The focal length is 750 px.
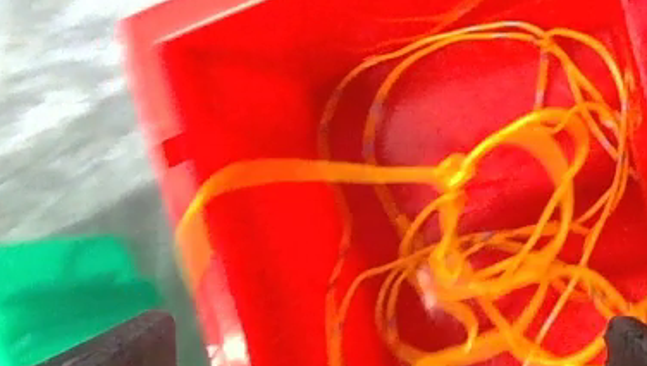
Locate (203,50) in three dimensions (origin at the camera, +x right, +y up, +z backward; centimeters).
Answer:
(-2.9, 3.2, -19.2)

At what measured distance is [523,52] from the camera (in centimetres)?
22.5

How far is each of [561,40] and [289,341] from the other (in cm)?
11.8

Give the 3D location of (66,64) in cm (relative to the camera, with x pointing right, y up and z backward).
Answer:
(-9.5, 4.4, -29.6)

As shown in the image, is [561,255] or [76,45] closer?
[561,255]

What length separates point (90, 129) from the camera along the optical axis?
29.2 cm

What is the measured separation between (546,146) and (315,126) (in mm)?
75

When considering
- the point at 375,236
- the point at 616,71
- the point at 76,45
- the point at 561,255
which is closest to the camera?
the point at 616,71

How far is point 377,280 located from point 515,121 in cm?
6.7

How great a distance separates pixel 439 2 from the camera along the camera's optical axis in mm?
204

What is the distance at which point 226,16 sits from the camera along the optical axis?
0.579ft

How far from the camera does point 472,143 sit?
0.232 m

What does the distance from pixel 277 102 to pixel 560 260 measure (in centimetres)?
9.7

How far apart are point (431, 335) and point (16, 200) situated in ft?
0.568

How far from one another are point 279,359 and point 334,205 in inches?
2.67

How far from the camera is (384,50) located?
234 millimetres

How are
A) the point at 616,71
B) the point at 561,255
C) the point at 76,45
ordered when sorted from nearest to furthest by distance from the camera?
the point at 616,71 < the point at 561,255 < the point at 76,45

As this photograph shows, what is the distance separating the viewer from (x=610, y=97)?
8.22 inches

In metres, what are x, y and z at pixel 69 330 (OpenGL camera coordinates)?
(-0.075, -0.045, -0.231)

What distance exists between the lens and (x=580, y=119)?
21.5 cm

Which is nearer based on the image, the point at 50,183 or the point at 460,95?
the point at 460,95

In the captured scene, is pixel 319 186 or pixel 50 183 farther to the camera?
pixel 50 183

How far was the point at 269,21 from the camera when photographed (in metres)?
0.186
